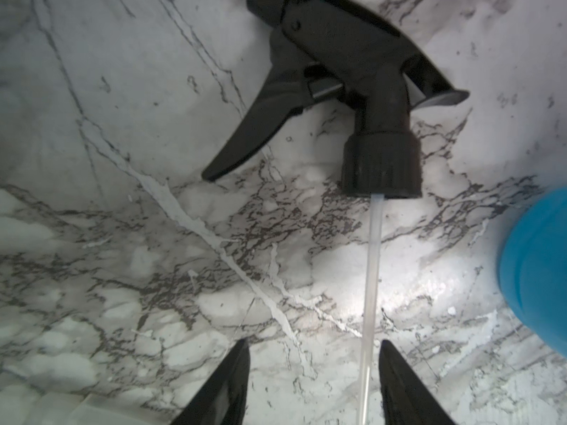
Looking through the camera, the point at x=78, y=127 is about 0.103 meters away.
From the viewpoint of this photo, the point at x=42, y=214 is 0.110 meters away.
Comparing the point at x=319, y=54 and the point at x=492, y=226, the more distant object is the point at x=492, y=226.
